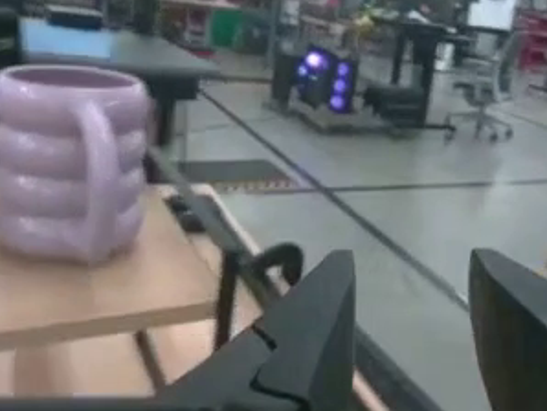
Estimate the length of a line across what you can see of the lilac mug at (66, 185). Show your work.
Real span ~ 12.1 cm
Endpoints: (64, 258), (71, 66)
Apparent span = sqrt((71 - 64)**2 + (258 - 66)**2) = 192 px
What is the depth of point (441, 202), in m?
3.574
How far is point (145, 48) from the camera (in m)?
1.220
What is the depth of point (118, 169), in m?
0.332
